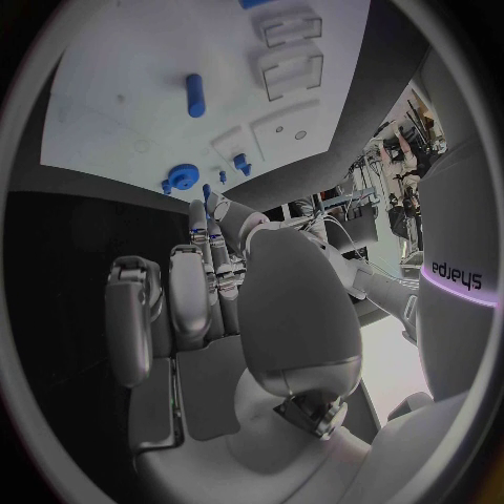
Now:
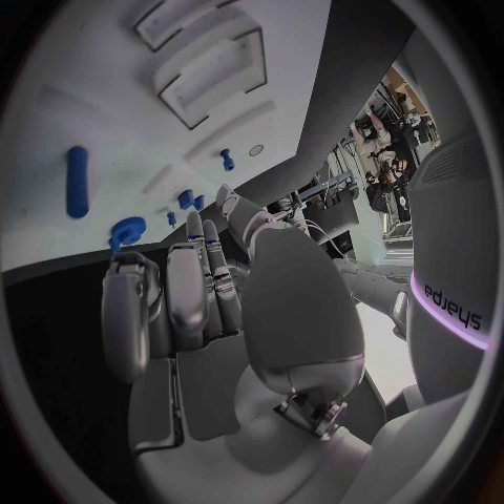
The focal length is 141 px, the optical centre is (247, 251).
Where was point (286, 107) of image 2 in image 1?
[326, 106]
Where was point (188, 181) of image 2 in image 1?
[246, 145]
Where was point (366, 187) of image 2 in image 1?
[389, 209]
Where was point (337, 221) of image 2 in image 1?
[357, 234]
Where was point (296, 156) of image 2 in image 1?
[327, 153]
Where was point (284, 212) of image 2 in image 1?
[305, 218]
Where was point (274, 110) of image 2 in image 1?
[318, 107]
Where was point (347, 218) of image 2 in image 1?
[366, 234]
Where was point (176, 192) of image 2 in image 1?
[234, 153]
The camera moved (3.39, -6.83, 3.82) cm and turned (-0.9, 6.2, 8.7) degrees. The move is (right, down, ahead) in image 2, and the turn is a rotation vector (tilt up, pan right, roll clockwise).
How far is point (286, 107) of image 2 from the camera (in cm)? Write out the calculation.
Match in image 1: (326, 106)
Lens distortion: too large to triangulate
Depth ≈ 12.9 cm
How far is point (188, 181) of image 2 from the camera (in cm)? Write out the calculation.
Match in image 1: (246, 145)
Lens distortion: too large to triangulate
Depth ≈ 17.4 cm
